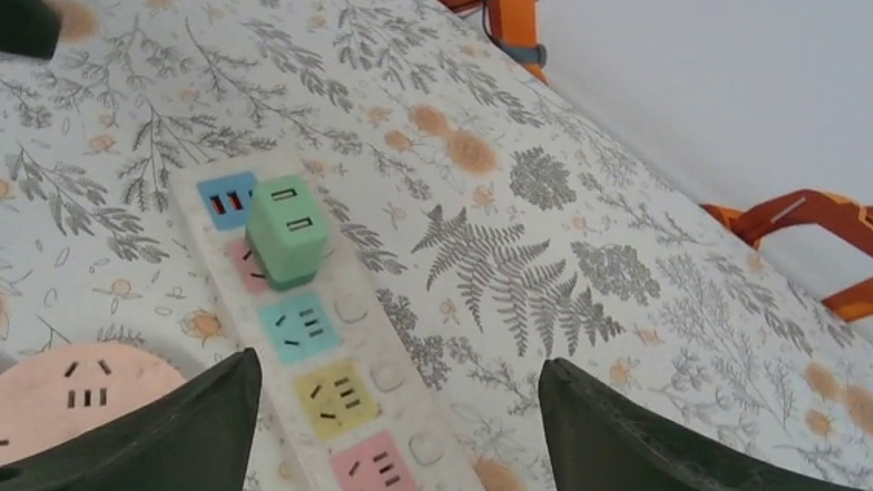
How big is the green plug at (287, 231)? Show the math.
Actual size: about 5.6 cm
Edge pixels: (262, 183), (312, 279)
Apparent size = sqrt((312 - 262)^2 + (279 - 183)^2) = 108 px
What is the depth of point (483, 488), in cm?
30.3
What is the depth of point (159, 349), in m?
0.32
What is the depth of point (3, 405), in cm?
25.5
